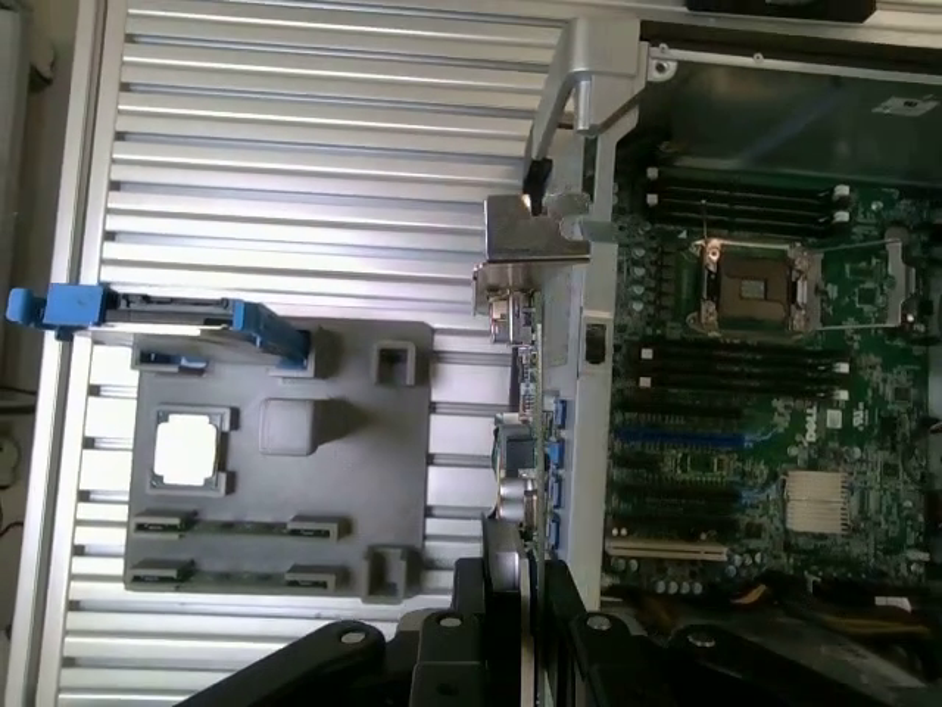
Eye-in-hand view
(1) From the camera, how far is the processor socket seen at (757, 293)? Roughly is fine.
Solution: 44 centimeters
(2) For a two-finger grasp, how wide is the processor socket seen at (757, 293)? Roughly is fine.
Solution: 9 centimeters
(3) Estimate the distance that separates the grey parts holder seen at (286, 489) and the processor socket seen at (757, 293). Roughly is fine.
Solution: 38 centimeters
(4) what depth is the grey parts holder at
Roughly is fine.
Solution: 43 centimeters
